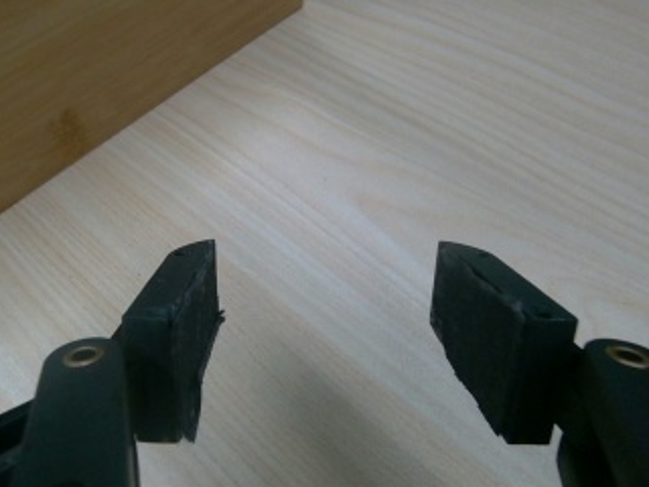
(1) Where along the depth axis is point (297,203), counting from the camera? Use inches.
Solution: About 6.9in
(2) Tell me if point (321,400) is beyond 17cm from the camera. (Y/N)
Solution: N
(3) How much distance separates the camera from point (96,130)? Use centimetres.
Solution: About 17.9cm
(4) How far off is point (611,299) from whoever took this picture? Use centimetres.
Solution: About 16.3cm
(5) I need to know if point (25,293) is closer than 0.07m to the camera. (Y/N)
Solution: N
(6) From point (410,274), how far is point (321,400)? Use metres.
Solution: About 0.055m
